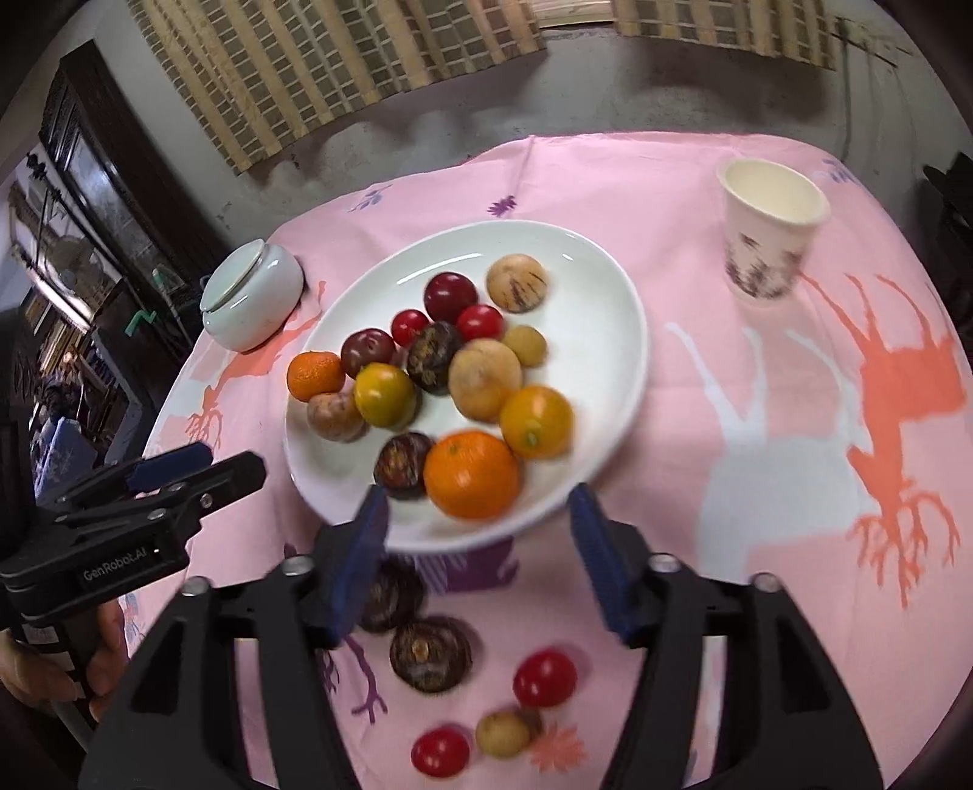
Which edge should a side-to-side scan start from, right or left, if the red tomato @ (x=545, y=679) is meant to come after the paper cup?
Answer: Right
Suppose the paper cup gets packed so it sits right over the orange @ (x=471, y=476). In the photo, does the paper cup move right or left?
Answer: Left
